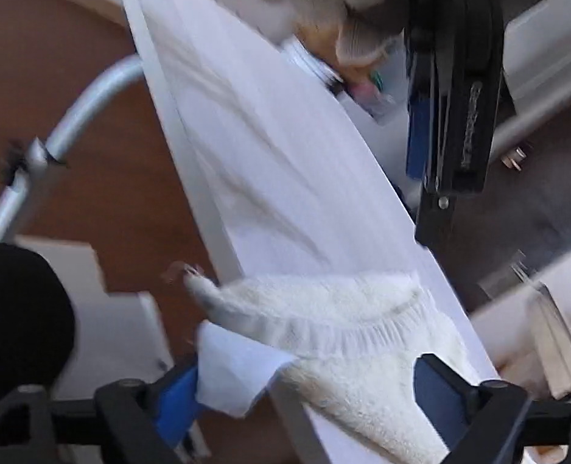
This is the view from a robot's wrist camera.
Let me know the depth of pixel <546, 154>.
The camera is 311.3 cm from pixel <546, 154>.
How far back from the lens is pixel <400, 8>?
Close to 17.2 cm.
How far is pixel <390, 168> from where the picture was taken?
Approximately 303.1 cm.
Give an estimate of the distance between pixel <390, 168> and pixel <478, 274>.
approx 106.5 cm
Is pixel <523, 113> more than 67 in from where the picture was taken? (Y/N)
Y
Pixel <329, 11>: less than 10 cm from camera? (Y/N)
N
